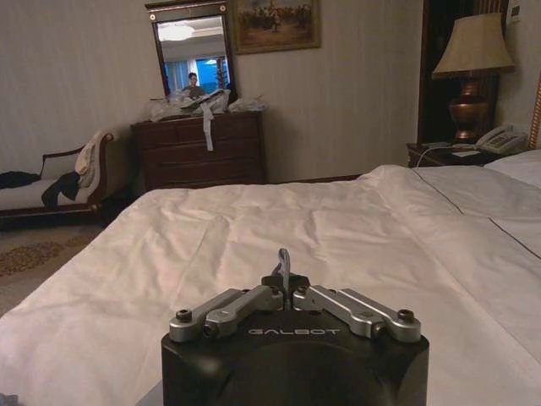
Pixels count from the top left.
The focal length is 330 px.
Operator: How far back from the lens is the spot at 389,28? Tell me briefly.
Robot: Close to 3.13 meters.
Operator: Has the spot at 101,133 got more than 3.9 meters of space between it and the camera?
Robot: nope
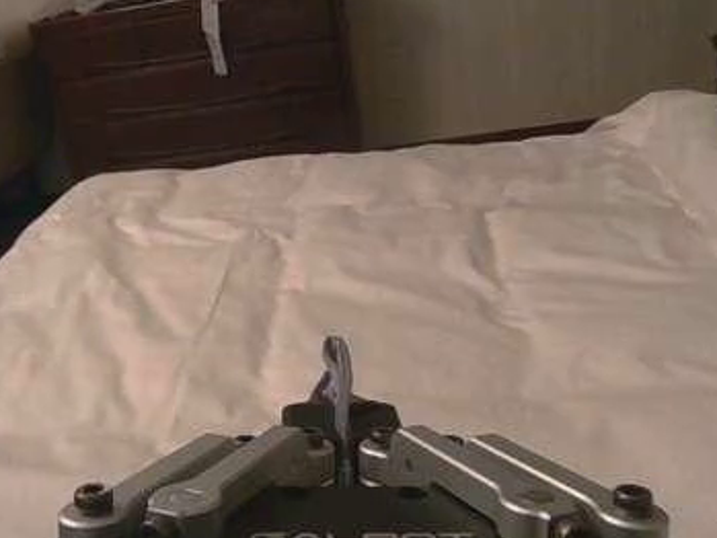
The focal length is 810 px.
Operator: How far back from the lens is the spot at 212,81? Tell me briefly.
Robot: Close to 2.96 meters.
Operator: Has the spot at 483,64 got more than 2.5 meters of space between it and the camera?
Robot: yep
